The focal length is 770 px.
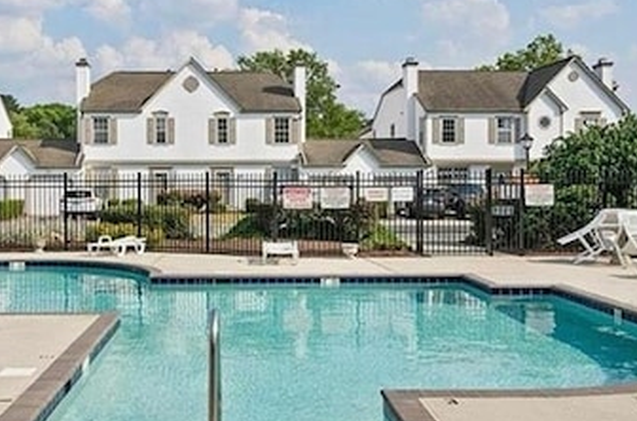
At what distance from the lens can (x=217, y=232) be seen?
2433 cm

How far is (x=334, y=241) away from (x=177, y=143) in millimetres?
18213

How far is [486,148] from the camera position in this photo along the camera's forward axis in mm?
39871

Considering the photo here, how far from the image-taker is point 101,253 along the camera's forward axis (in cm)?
1778

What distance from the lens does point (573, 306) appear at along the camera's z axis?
11.9 metres

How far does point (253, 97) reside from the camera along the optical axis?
37550 mm

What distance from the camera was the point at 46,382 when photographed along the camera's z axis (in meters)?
5.97

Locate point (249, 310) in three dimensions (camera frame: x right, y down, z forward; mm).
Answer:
(-1090, 1553, 12032)

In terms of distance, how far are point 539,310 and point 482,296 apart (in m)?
1.29

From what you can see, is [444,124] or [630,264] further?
[444,124]

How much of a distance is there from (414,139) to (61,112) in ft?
154

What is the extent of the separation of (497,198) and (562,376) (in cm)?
1180

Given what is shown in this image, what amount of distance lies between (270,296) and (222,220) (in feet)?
44.7

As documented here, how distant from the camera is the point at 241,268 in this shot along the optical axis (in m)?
15.4

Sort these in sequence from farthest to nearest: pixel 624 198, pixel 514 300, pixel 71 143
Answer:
1. pixel 71 143
2. pixel 624 198
3. pixel 514 300

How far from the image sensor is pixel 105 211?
73.9 ft

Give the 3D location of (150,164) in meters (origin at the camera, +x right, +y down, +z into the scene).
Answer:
(-8.01, -2.22, 36.19)

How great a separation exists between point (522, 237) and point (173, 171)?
21.5m

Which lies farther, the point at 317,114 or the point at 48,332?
the point at 317,114

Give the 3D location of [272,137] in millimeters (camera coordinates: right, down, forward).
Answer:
(-2256, -3507, 36939)

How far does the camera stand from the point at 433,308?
12.4m

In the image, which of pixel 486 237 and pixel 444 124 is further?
pixel 444 124

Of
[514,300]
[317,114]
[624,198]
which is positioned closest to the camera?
[514,300]
